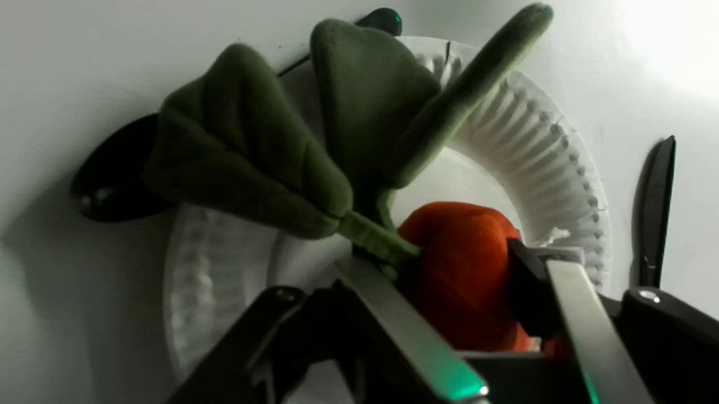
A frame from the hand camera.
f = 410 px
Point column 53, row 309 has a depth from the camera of 6.6 inches.
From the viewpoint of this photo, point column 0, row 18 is 6.1 inches away.
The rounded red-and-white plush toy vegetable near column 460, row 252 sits 5.1 inches from the camera.
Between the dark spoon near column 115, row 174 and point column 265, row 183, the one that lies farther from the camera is the dark spoon near column 115, row 174.
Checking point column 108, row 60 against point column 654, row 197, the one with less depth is point column 108, row 60.
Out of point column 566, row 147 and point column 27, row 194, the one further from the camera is point column 566, row 147.
